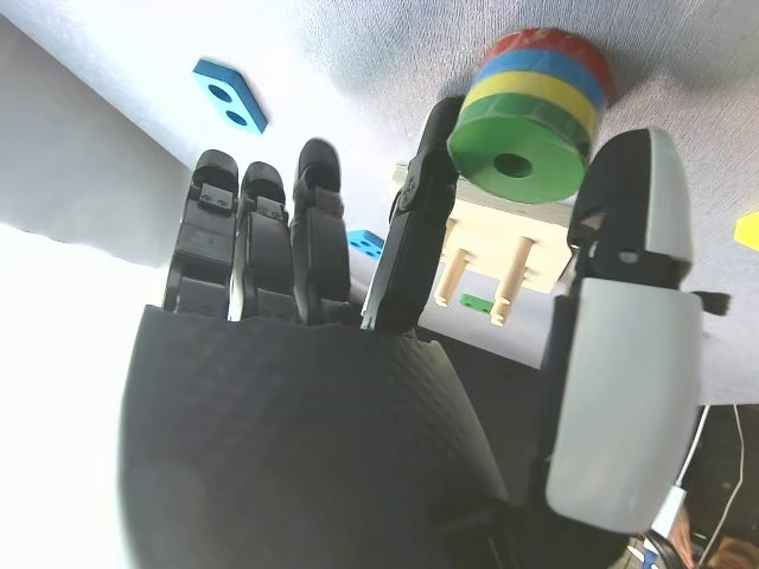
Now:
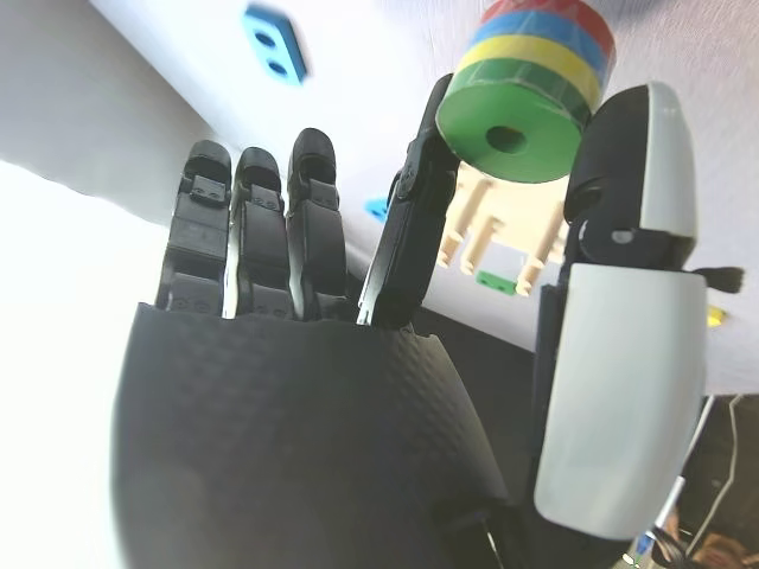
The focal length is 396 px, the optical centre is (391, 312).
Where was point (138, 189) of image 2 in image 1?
[117, 230]
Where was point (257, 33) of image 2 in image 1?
[210, 85]
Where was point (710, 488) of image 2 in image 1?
[721, 491]
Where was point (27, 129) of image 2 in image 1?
[1, 183]
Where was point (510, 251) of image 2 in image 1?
[485, 278]
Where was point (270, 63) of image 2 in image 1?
[228, 112]
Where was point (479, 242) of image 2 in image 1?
[452, 272]
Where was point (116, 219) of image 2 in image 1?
[97, 261]
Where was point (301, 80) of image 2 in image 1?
[261, 128]
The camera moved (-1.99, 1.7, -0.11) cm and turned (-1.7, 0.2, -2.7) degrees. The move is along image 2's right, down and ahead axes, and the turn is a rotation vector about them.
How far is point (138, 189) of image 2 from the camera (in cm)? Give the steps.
In image 1: (117, 230)
Lens distortion: small
Corrected for the turn = (117, 230) rotated by (1.7, -0.2, 2.7) degrees = (117, 204)
Shift in x = 117 - 138 = -21 px
Pixels from centre = 117 - 391 = -274 px
Depth = (focal length · move right - pixels from centre · move ahead) / shift = (396 · (-1.99) - (-274) · (-0.11)) / (-21) = (-788.04 - 30.14) / (-21) = -818.18 / (-21) = 39.0 cm
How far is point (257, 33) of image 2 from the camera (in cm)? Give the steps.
In image 1: (210, 85)
Lens distortion: small
Corrected for the turn = (210, 85) rotated by (1.7, -0.2, 2.7) degrees = (216, 60)
Shift in x = 216 - 257 = -41 px
Pixels from centre = 216 - 391 = -175 px
Depth = (focal length · move right - pixels from centre · move ahead) / shift = (396 · (-1.99) - (-175) · (-0.11)) / (-41) = (-788.04 - 19.25) / (-41) = -807.29 / (-41) = 19.7 cm
